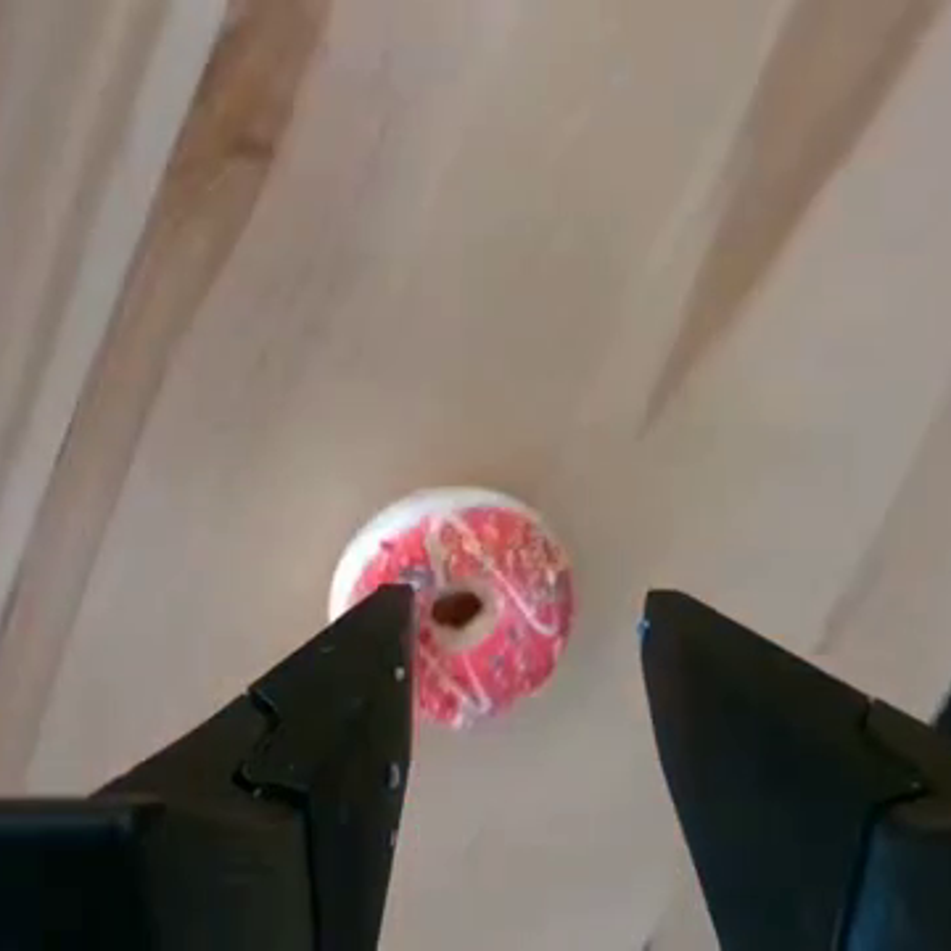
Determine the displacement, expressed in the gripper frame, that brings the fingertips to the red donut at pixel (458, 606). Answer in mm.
left by 13, then down by 29, then forward by 60
